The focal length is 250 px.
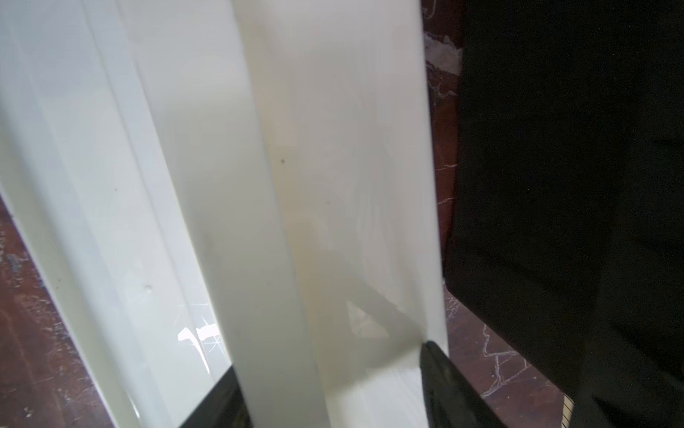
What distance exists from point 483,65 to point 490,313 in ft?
0.447

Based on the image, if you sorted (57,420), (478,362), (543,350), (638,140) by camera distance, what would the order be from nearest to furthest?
1. (638,140)
2. (543,350)
3. (57,420)
4. (478,362)

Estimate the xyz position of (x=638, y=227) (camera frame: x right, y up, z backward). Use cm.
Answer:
(9.0, -0.4, -7.8)

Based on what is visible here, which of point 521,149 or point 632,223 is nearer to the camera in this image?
point 632,223

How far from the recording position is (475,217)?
0.529 ft

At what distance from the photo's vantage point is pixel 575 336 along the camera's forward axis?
0.106 meters

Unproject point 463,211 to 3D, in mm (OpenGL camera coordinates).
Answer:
(83, 2, -174)

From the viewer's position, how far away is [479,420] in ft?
0.202

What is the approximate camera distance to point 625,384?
0.082 m

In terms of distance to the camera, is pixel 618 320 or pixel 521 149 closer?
pixel 618 320

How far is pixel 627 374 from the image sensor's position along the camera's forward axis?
81 millimetres

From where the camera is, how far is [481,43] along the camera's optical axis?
0.484 ft

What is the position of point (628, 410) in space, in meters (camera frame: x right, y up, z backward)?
(0.090, -0.057, -0.081)

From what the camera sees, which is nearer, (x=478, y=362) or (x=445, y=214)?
(x=445, y=214)

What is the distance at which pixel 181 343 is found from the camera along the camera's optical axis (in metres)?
0.160

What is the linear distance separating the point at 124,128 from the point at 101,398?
0.153 meters

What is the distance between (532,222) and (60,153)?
0.773 feet

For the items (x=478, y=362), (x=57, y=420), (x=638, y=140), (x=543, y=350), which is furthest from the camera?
(x=478, y=362)

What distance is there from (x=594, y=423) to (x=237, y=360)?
122 millimetres

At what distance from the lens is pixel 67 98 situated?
12.2cm

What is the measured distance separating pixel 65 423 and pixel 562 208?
289 mm

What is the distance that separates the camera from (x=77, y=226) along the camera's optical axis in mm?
134

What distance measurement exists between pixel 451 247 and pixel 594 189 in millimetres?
101
